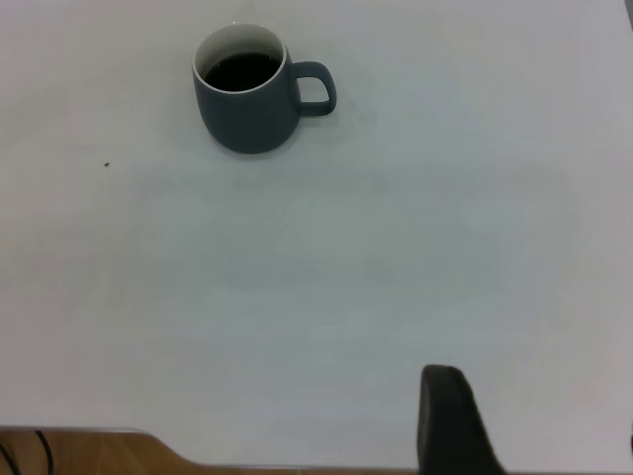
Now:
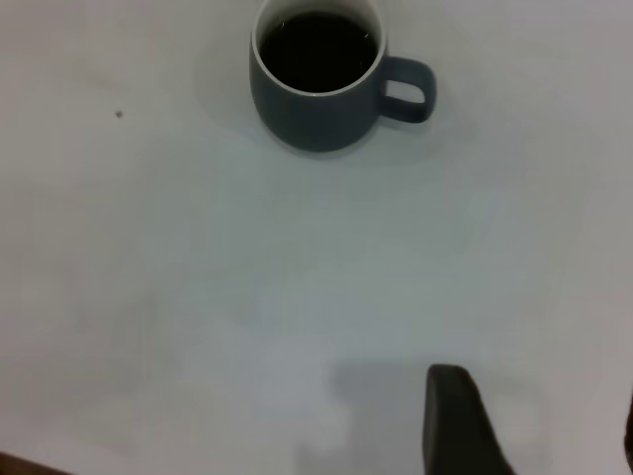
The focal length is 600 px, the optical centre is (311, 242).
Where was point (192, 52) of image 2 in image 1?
[151, 110]
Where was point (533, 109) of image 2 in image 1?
[410, 93]
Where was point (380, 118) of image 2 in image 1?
[301, 119]
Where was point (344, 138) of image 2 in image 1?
[276, 133]
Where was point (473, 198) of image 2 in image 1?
[383, 158]
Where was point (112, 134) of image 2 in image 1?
[100, 175]
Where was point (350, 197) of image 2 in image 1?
[292, 178]
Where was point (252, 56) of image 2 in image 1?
[196, 84]
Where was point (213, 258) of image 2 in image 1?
[196, 242]
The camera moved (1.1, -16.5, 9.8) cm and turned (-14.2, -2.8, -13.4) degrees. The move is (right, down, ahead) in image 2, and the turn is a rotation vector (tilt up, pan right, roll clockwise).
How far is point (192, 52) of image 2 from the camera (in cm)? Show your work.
Same point in image 1: (151, 110)
Lens distortion: small
Without the rotation = (151, 110) rotated by (14.2, 2.8, 13.4) degrees = (224, -89)
Parallax in y = -89 − 52 = -141 px
Pixels from centre = -89 − 242 = -331 px
Depth = (focal length × move down − pixels from centre × move ahead) ÷ parallax = (600 × (-16.5) − (-331) × 9.8) ÷ (-141) = (-9900 − (-3243.8)) ÷ (-141) = -6656.2 ÷ (-141) = 47.2 cm
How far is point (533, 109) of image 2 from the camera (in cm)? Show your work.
Same point in image 1: (410, 93)
Lens distortion: small
Without the rotation = (410, 93) rotated by (14.2, 2.8, 13.4) degrees = (505, -45)
Parallax in y = -45 − 109 = -154 px
Pixels from centre = -45 − 242 = -287 px
Depth = (focal length × move down − pixels from centre × move ahead) ÷ parallax = (600 × (-16.5) − (-287) × 9.8) ÷ (-154) = (-9900 − (-2812.6)) ÷ (-154) = -7087.4 ÷ (-154) = 46.0 cm
